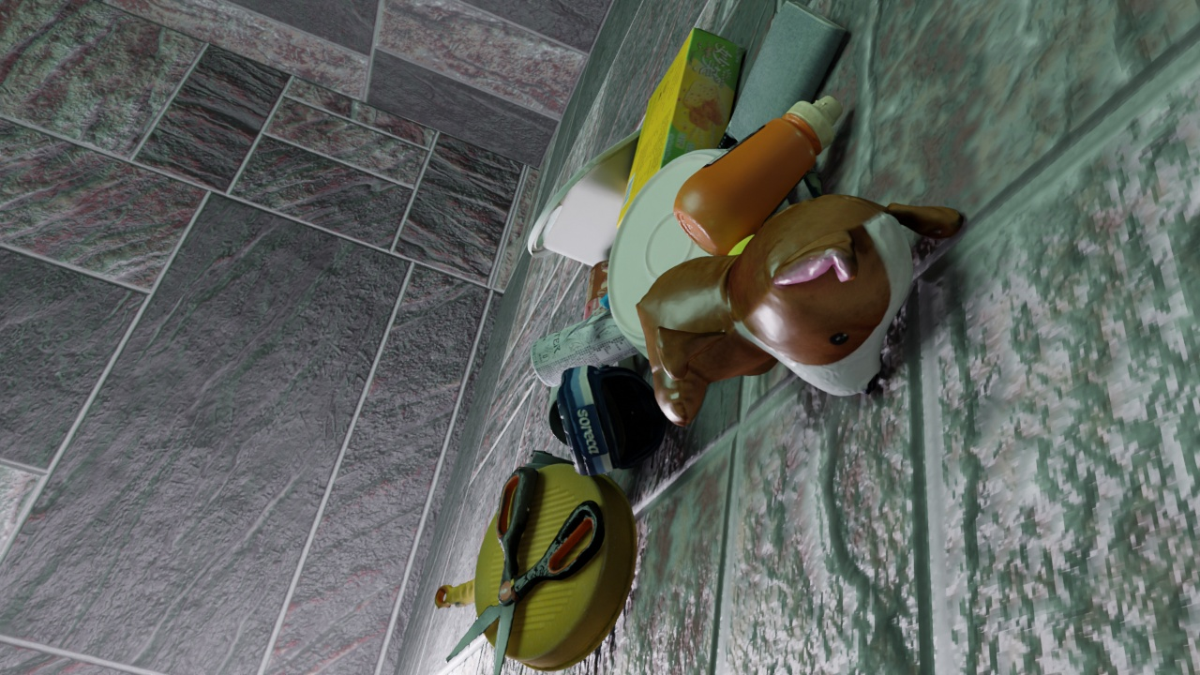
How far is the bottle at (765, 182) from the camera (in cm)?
65.0
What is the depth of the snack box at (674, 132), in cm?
103.9
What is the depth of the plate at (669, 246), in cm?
75.5
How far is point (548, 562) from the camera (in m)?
0.86
